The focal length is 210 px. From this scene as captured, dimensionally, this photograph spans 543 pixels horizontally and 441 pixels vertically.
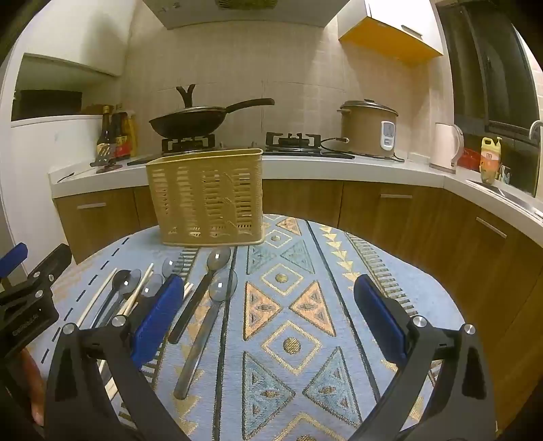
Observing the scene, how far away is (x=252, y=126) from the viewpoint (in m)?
0.989

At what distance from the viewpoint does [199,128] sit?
66.3cm

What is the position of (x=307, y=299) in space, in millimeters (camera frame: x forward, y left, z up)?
(227, -43, -91)

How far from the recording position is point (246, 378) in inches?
5.50

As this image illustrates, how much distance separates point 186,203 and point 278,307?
0.666ft

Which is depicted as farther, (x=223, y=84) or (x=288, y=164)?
(x=223, y=84)

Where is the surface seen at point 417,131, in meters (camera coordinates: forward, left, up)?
(0.989, -0.929, 0.562)

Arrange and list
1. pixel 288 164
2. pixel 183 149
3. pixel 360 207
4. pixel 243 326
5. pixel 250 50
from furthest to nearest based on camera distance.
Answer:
1. pixel 250 50
2. pixel 183 149
3. pixel 360 207
4. pixel 288 164
5. pixel 243 326

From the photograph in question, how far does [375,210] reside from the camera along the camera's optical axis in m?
0.600

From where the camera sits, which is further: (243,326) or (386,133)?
(386,133)

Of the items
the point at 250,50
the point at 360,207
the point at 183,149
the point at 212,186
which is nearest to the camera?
the point at 212,186

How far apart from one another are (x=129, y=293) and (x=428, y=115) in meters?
1.488

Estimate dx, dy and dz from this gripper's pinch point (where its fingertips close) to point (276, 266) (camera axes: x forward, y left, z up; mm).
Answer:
(155, -7, -27)

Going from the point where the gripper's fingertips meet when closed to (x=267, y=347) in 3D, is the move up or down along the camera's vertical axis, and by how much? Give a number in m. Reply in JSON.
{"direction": "down", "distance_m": 0.082}

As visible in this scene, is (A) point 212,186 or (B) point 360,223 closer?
(A) point 212,186

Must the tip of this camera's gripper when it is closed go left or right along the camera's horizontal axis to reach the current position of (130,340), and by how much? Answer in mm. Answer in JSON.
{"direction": "left", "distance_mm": 53}

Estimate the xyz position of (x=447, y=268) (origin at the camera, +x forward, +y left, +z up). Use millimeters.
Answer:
(570, -675, -181)

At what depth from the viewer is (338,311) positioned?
207mm

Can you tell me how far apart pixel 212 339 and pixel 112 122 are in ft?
3.417

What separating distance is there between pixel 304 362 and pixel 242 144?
1.023m

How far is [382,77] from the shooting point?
35.84 inches

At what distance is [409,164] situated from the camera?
28.54 inches

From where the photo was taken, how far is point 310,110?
3.219 ft

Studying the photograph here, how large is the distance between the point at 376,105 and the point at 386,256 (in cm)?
68.6

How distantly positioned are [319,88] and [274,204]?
2.636ft

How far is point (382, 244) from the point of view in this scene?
2.170 feet

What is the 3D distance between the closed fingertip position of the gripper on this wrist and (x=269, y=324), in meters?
0.096
